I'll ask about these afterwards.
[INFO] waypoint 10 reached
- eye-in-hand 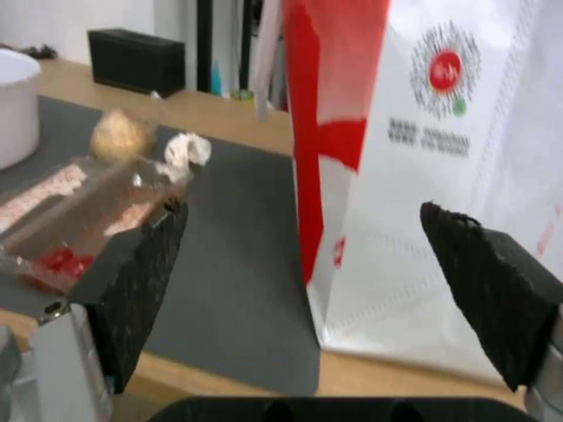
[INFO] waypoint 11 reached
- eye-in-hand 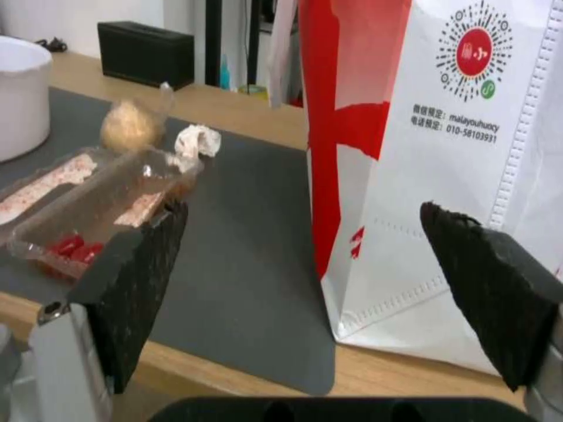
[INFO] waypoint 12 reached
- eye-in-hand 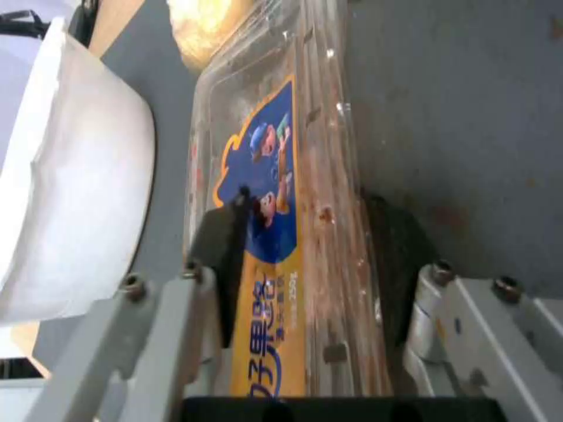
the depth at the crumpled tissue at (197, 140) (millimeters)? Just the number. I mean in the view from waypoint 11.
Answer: 483
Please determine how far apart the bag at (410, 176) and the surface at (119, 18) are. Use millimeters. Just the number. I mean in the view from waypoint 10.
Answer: 912
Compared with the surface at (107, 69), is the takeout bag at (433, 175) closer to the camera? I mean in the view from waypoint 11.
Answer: yes
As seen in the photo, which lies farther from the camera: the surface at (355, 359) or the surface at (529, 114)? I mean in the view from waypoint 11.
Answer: surface at (355, 359)
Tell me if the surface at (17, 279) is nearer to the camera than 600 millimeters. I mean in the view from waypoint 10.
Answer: yes
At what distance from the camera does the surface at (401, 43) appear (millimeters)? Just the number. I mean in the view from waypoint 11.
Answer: 190
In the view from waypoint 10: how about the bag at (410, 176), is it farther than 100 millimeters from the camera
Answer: yes
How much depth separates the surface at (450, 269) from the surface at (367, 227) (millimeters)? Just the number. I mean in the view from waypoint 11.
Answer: 125
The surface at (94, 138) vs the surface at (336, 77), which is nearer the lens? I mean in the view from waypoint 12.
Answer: surface at (336, 77)
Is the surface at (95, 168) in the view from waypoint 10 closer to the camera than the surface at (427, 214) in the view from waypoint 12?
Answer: no
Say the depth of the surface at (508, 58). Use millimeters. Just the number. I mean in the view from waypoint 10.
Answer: 186
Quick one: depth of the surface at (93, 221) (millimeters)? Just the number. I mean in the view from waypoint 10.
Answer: 350
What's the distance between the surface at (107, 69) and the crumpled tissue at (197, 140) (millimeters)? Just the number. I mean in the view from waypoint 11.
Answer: 453
